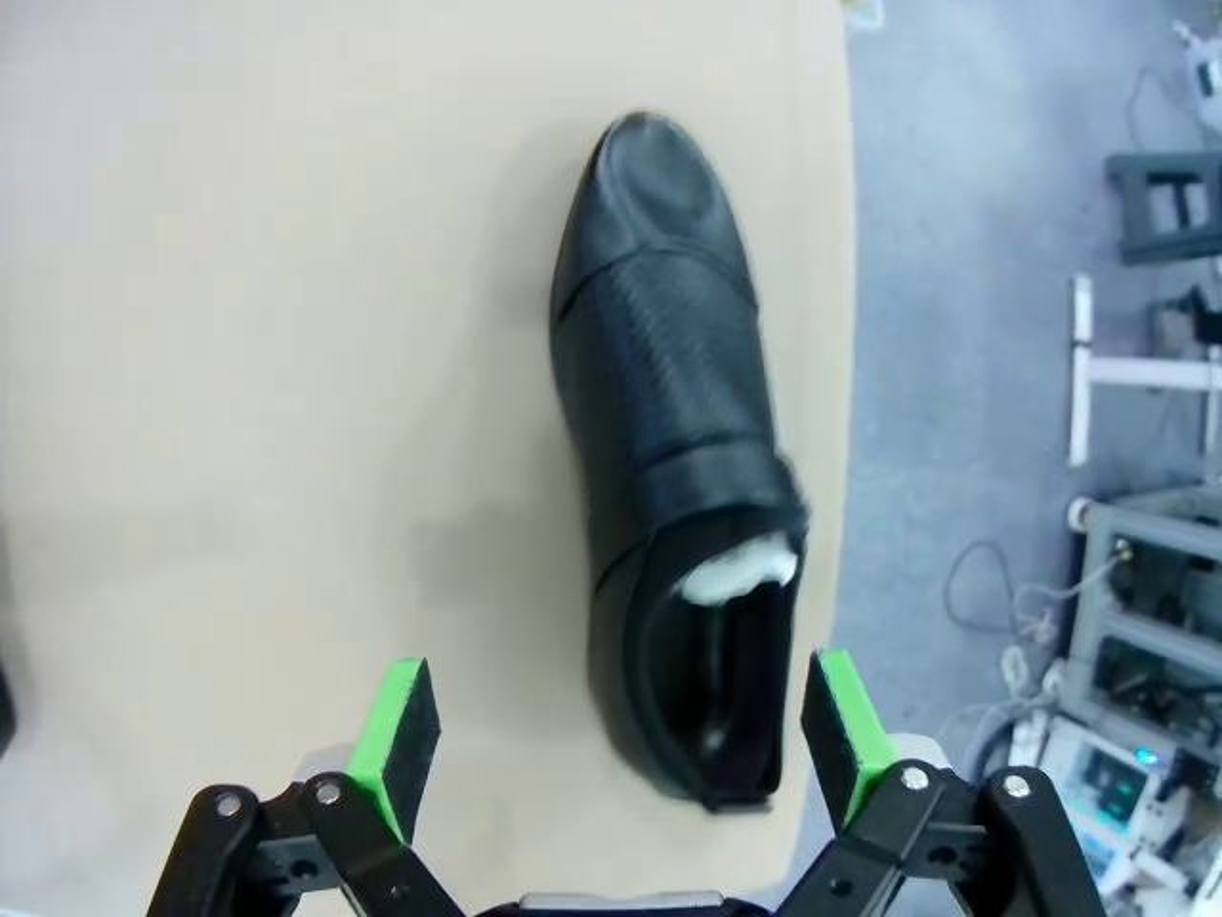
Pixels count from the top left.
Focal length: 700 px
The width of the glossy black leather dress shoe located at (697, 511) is 7 cm.
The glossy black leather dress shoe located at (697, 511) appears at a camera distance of 21 cm.
